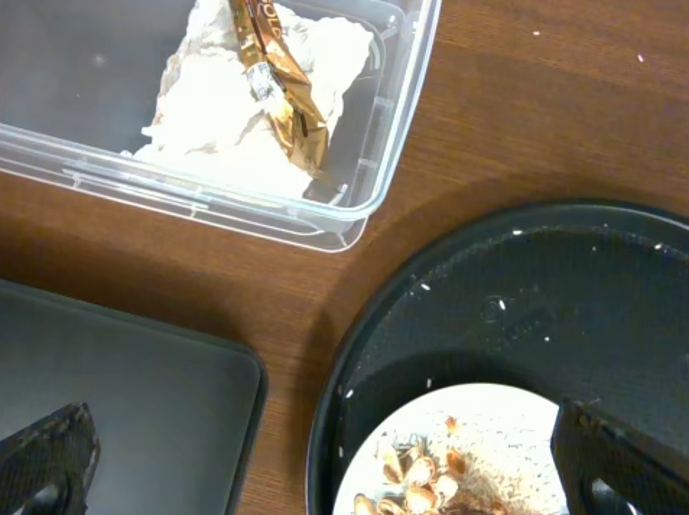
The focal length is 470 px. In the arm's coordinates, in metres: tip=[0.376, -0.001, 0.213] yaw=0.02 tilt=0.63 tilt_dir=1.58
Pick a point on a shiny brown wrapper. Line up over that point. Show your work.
Shiny brown wrapper: at (280, 85)
Going straight down, the gripper lands at: (324, 368)
Gap right in the image ≈ -0.029 m
Gap up in the image ≈ 0.176 m
Image right, in the arm's axes = (cos(yaw), sin(yaw)) = (cos(0.02), sin(0.02)) = (1.000, 0.020)
Image up, in the arm's axes = (-sin(yaw), cos(yaw)) = (-0.020, 1.000)
Move = gap right × image right + gap up × image up = -0.029 × (1.000, 0.020) + 0.176 × (-0.020, 1.000) = (-0.033, 0.175) m
Target = tip + move = (0.376, -0.001) + (-0.033, 0.175) = (0.343, 0.174) m
Length of the move = √((-0.033)² + 0.175²) = 0.178 m
Lined up already (within 0.02 m)? 0.178 ≥ 0.02, so no
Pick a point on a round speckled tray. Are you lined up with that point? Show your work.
Round speckled tray: at (590, 302)
Going straight down, the gripper lands at: (324, 368)
Gap right in the image ≈ 0.182 m
Gap up in the image ≈ 0.045 m
Image right, in the arm's axes = (cos(yaw), sin(yaw)) = (cos(0.02), sin(0.02)) = (1.000, 0.020)
Image up, in the arm's axes = (-sin(yaw), cos(yaw)) = (-0.020, 1.000)
Move = gap right × image right + gap up × image up = 0.182 × (1.000, 0.020) + 0.045 × (-0.020, 1.000) = (0.181, 0.049) m
Target = tip + move = (0.376, -0.001) + (0.181, 0.049) = (0.557, 0.048) m
Length of the move = √(0.181² + 0.049²) = 0.188 m
Lined up (within 0.02 m)? 0.188 ≥ 0.02, so no
